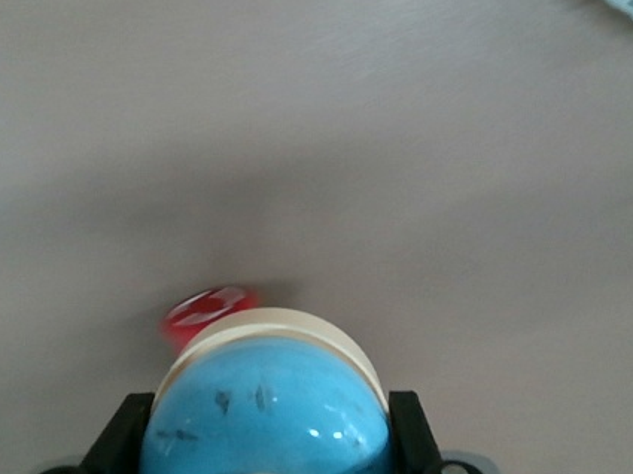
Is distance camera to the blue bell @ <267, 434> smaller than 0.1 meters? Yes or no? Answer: no
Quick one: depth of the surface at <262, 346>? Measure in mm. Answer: 135 millimeters
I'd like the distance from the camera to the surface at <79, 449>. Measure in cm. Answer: 28.3 centimeters
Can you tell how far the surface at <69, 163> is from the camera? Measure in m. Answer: 0.249 meters
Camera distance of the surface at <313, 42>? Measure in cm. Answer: 23.7 centimeters
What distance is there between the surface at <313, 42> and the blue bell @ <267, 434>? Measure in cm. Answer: 16.8 centimeters
